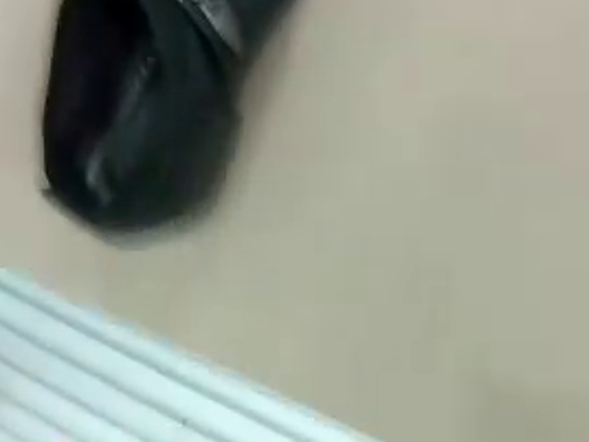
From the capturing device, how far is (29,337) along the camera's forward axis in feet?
2.104

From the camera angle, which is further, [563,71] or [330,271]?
[330,271]

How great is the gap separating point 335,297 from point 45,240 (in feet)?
0.601

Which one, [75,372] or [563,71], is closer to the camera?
[563,71]

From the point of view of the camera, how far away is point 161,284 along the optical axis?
1.447 feet

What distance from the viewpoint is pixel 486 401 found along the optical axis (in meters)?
0.381

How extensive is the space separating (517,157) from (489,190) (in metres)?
0.021

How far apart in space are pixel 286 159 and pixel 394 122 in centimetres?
5.9

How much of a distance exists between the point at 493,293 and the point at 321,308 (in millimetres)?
88

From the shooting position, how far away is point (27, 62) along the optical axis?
464 millimetres

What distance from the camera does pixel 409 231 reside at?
1.283 feet

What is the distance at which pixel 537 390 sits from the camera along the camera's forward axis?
37.2 cm

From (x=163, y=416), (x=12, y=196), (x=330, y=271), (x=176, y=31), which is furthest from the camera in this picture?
(x=163, y=416)

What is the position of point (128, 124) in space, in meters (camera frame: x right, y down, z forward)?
(-0.074, -0.044, 0.352)

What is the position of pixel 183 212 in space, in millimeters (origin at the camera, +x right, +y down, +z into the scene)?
(-53, -5, 385)

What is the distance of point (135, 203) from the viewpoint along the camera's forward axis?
359 mm

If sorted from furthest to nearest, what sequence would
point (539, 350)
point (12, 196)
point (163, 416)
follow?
point (163, 416) → point (12, 196) → point (539, 350)

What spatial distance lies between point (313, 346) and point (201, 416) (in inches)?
8.26

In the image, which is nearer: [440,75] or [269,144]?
[440,75]

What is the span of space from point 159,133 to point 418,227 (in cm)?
13.3

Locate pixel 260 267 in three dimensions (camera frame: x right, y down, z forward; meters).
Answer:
(-0.018, 0.024, 0.419)

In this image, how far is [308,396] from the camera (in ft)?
1.359

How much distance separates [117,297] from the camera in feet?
1.480
